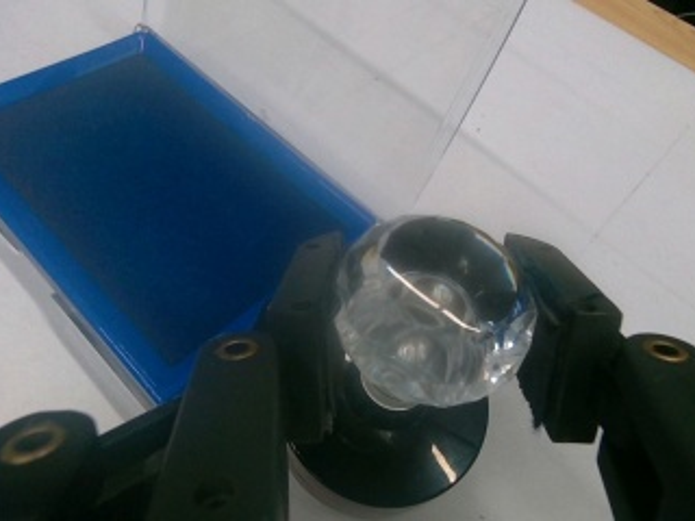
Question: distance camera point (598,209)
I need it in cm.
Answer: Its depth is about 18.8 cm.

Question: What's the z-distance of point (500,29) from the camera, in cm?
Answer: Its depth is about 25.3 cm.

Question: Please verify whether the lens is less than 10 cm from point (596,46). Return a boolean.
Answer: False

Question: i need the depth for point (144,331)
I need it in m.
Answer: It's about 0.131 m away.

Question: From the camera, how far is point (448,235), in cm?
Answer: 8.6 cm or so.

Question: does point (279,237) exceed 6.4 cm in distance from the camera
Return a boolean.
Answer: True

